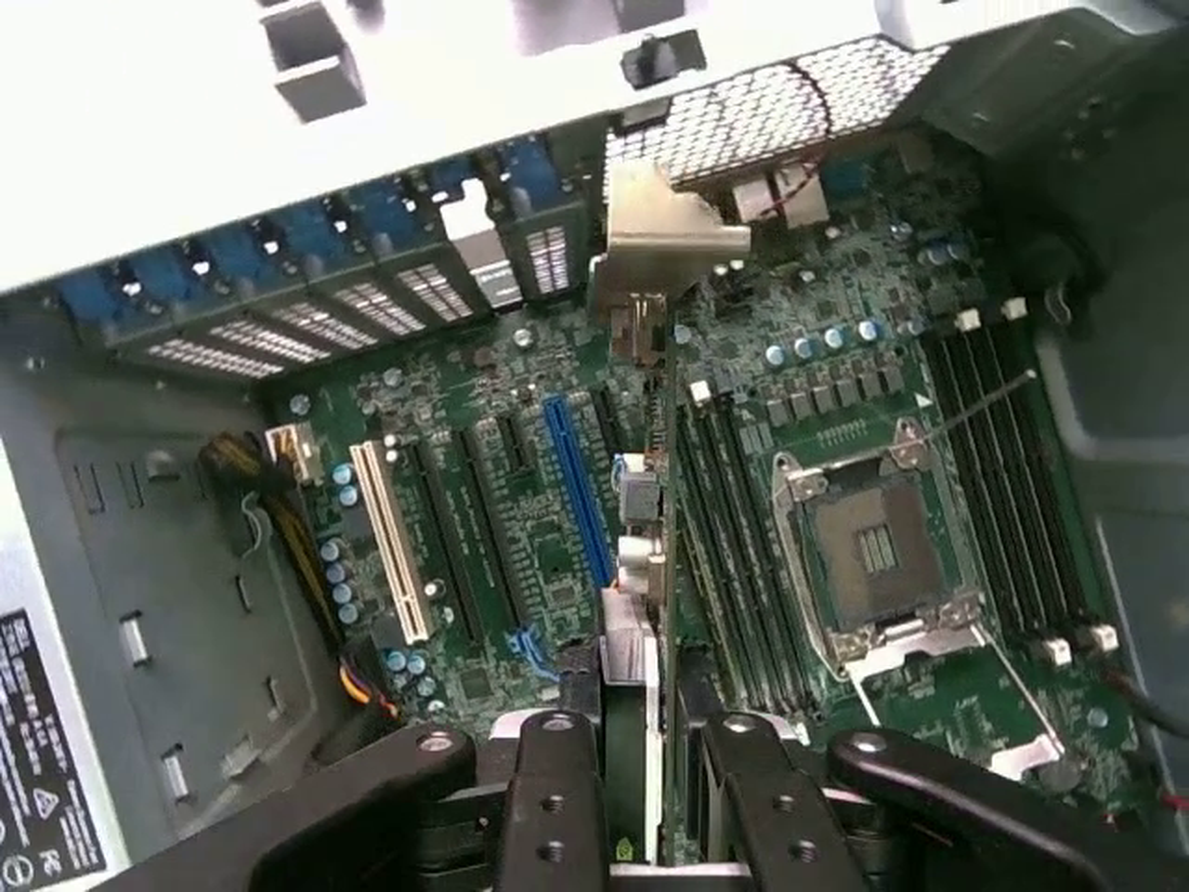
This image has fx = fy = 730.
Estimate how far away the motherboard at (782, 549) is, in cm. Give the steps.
Real size ≈ 30.7 cm
Edges: (387, 676), (1061, 460)
Apparent size = √((1061 - 387)² + (676 - 460)²) = 708 px
Depth = focal length × real size / apparent size = 730 × 30.7 / 708 = 31.7 cm
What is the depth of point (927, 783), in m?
0.091
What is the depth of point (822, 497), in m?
0.315
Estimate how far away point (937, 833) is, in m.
0.092
